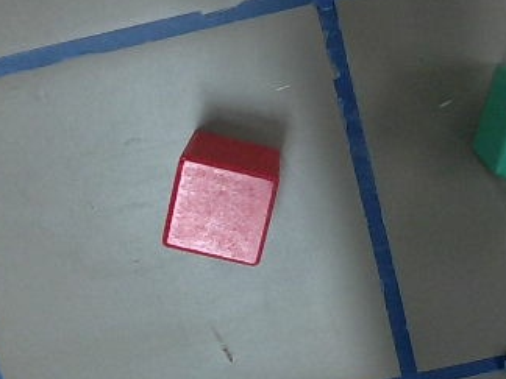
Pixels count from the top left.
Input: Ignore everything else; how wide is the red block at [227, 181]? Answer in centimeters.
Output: Close to 4.8 cm.
